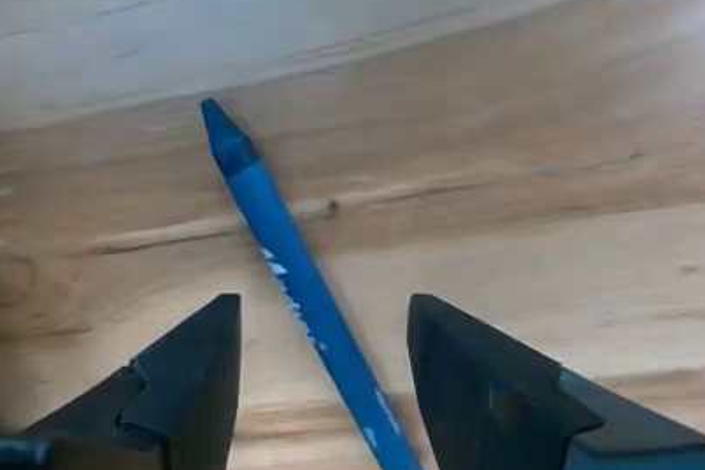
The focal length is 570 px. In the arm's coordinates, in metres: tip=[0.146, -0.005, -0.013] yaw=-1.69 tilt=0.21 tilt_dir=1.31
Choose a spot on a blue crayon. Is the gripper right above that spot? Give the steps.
Blue crayon: pixel (306, 290)
Spot straight below the gripper: (337, 317)
Error right in the image: about -0.007 m
Error up in the image: about 0.005 m
Image right, in the arm's axes = (cos(yaw), sin(yaw)) = (cos(-1.69), sin(-1.69)) = (-0.119, -0.993)
Image up, in the arm's axes = (-sin(yaw), cos(yaw)) = (0.993, -0.119)
Move = error right * image right + error up * image up = -0.007 * (-0.119, -0.993) + 0.005 * (0.993, -0.119) = (0.006, 0.006) m
New position = tip + move = (0.146, -0.005) + (0.006, 0.006) = (0.152, 0.001) m
Length of the move = sqrt(0.006^2 + 0.006^2) = 0.008 m
Lined up (within 0.02 m)? 0.008 < 0.02, so yes
